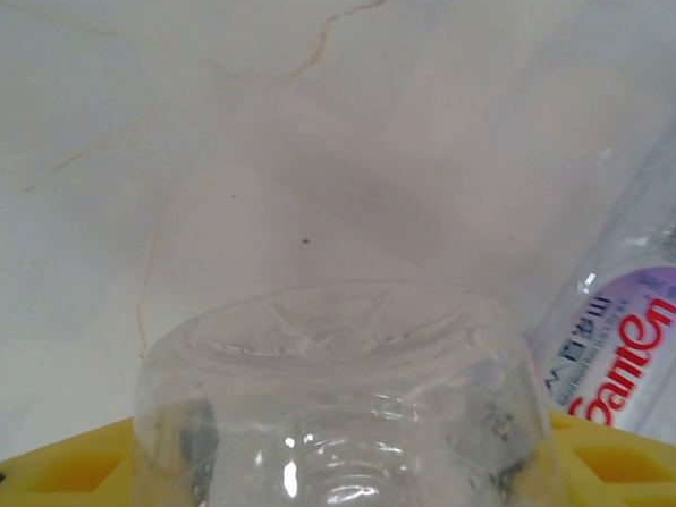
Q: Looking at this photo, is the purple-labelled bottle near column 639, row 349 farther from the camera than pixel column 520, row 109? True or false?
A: false
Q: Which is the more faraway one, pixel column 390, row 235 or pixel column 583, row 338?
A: pixel column 390, row 235
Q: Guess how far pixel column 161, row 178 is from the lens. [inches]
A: around 6.7 inches
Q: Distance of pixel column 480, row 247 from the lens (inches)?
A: around 7.1 inches
